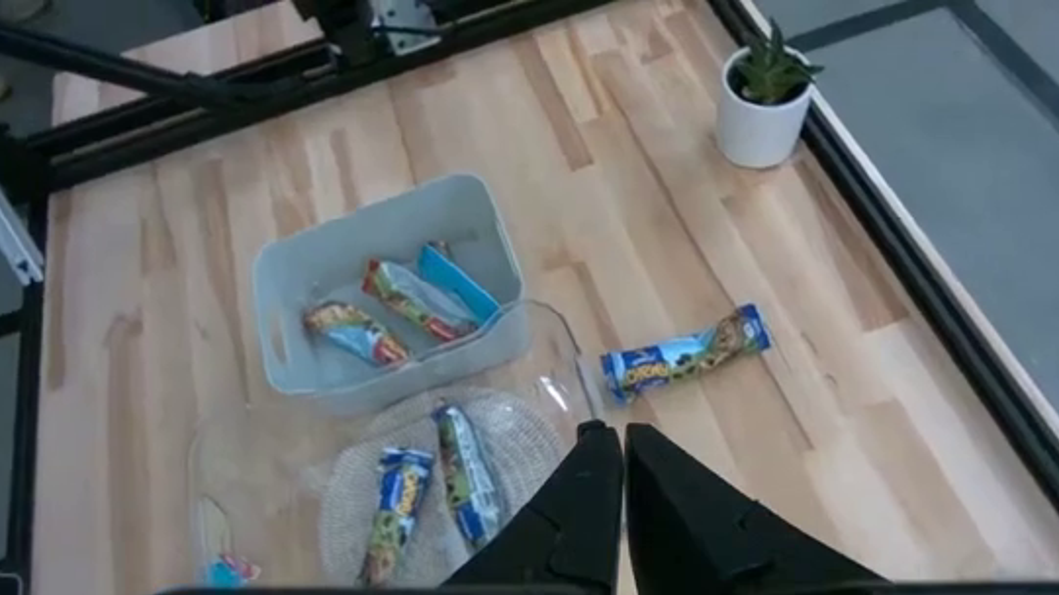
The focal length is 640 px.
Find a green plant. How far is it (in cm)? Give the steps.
Position in the image: (778, 75)
Edge pixels: (750, 51), (795, 95)
Size in pixels = sqrt((795 - 750)^2 + (95 - 51)^2) = 63 px
True size: about 5.1 cm
Distance = focal length * true size / size in pixels = 640 * 5.1 / 63 = 51.8 cm
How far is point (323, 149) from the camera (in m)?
0.646
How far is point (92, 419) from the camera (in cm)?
54.2
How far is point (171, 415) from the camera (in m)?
0.535
